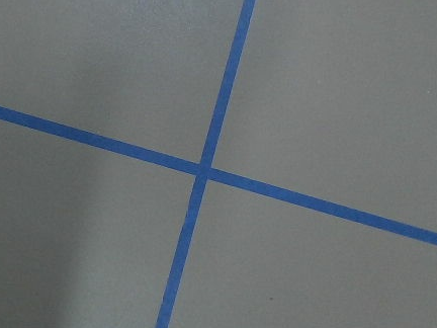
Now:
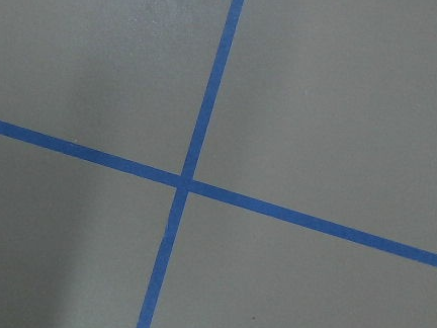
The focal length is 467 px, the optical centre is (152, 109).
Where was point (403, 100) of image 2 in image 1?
[413, 88]
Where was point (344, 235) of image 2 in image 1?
[357, 218]
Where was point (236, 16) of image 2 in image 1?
[250, 9]
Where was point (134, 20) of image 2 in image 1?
[151, 14]
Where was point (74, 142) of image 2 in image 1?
[96, 133]
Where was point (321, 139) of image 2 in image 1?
[334, 126]
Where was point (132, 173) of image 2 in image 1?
[152, 162]
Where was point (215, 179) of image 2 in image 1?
[233, 167]
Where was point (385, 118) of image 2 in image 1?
[396, 106]
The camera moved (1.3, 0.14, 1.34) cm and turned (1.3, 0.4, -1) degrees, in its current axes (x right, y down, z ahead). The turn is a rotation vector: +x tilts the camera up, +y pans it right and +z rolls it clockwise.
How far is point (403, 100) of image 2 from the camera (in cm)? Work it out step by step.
Match in image 1: (413, 88)
Lens distortion: small
Without the rotation = (413, 88) rotated by (-1.3, -0.4, 1) degrees = (409, 103)
Disparity in x = 409 - 403 = 6 px, too small to triangulate
Depth by eye ≈ 39.4 cm
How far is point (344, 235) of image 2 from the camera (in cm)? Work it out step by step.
Match in image 1: (357, 218)
Lens distortion: small
Without the rotation = (357, 218) rotated by (-1.3, -0.4, 1) degrees = (352, 232)
Disparity in x = 352 - 344 = 8 px, too small to triangulate
Depth by eye ≈ 37.7 cm
